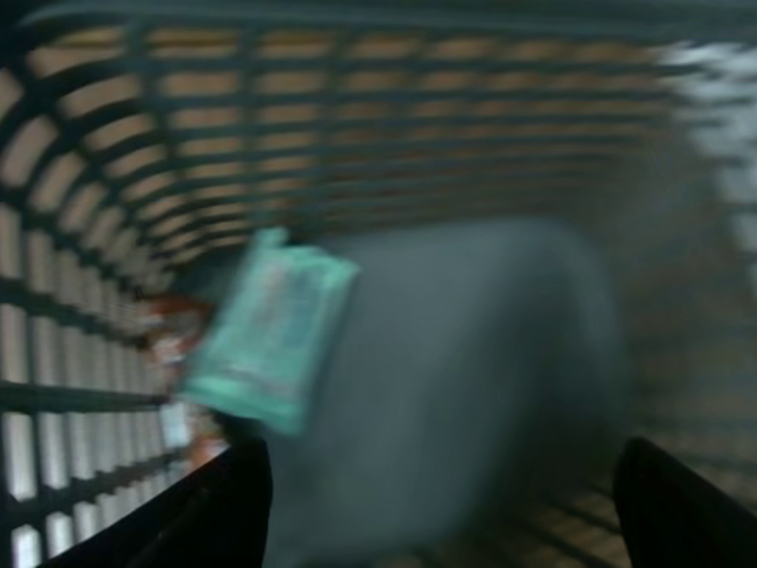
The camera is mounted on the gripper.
What is the two-direction offset between the gripper axis and the basket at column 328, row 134? Measure in cm. -> The offset is 5.6 centimeters to the left and 2.7 centimeters up.
